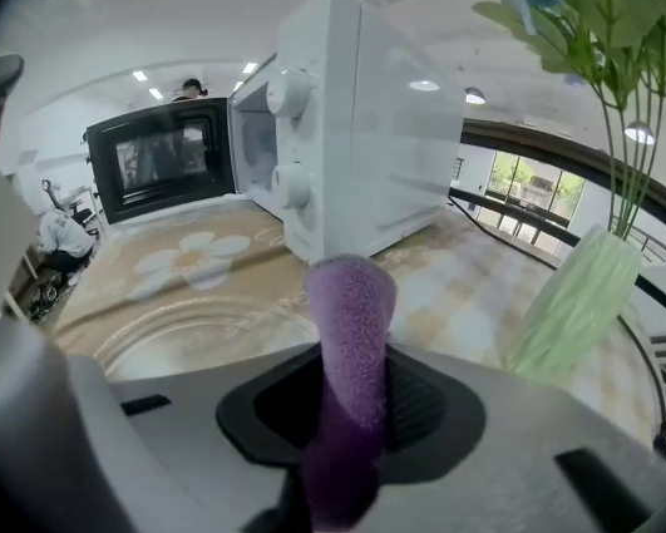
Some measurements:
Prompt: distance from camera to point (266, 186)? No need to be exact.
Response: 39 centimetres

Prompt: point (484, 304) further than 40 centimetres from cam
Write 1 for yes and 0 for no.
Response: 0

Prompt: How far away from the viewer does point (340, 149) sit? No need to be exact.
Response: 12 centimetres

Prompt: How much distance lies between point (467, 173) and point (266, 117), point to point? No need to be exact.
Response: 758 centimetres

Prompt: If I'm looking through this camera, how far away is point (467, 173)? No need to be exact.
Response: 528 centimetres

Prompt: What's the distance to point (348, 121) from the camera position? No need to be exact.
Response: 11 centimetres

